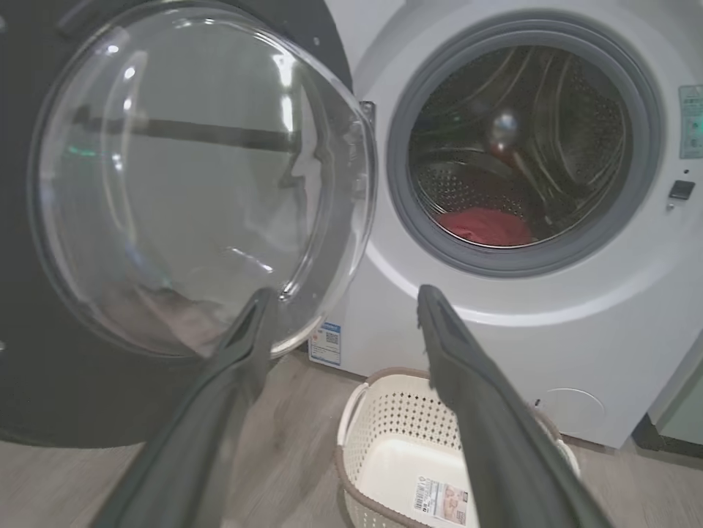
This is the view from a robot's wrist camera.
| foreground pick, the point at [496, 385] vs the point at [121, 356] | the point at [496, 385] |
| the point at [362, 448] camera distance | 0.604 m |
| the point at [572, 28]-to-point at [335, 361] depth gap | 0.400 m |
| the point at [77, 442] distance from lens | 0.266 m |
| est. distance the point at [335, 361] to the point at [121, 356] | 0.538 m |
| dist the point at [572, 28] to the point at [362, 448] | 0.648 m |
